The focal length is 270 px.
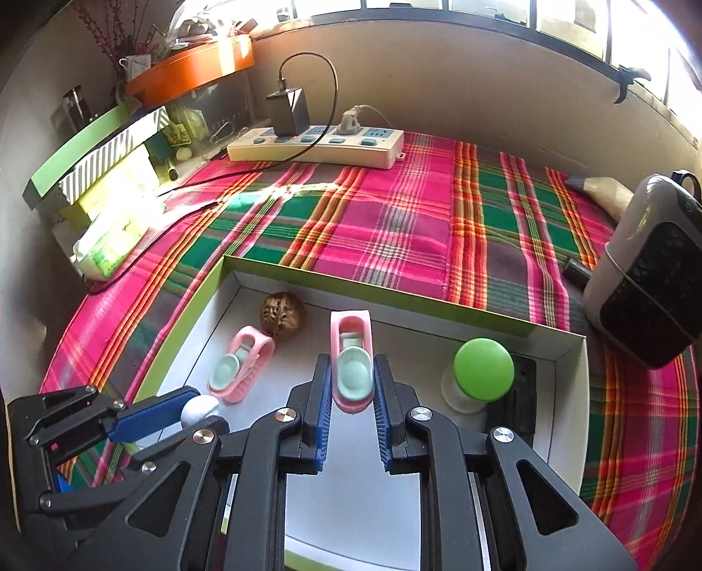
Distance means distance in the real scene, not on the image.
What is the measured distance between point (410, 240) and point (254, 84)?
499mm

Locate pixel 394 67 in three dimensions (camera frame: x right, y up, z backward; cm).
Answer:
(7.5, 37.6, -32.6)

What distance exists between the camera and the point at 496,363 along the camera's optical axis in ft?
0.380

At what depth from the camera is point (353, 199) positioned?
24.8cm

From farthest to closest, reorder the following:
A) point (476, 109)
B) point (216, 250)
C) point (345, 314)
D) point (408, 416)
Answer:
point (476, 109)
point (216, 250)
point (345, 314)
point (408, 416)

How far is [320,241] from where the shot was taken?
21.9 centimetres

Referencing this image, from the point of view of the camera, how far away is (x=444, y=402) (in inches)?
5.37

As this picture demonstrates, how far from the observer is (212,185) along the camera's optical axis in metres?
0.314

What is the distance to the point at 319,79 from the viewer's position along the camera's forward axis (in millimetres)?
381

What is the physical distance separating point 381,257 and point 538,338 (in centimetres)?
12.6

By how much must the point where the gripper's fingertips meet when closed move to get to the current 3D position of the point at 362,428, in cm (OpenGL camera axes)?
(0.6, -3.6, -0.4)

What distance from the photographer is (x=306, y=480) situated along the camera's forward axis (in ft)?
0.387

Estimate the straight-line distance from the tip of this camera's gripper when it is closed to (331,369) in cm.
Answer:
2.3

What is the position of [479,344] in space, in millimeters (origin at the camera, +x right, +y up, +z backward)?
(65, -25, -123)

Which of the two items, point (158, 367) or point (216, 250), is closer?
point (158, 367)

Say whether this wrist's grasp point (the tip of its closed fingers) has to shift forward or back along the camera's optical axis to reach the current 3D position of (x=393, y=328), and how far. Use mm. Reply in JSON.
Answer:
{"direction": "forward", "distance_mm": 36}

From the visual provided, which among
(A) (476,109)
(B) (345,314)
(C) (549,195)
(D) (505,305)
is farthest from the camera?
(A) (476,109)

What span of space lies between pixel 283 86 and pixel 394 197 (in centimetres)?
22.6

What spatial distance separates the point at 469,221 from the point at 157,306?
294mm

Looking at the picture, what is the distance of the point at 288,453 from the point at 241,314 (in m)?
0.134

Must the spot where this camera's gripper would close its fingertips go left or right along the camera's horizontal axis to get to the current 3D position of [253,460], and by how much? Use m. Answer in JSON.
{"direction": "left", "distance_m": 0.026}

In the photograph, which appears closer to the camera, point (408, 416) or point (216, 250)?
point (408, 416)

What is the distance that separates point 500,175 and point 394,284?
229 millimetres

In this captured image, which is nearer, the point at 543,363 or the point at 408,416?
the point at 408,416

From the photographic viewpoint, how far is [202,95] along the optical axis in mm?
330

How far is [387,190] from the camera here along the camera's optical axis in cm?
25.7

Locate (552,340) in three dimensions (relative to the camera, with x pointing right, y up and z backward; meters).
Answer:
(0.115, -0.026, -0.120)
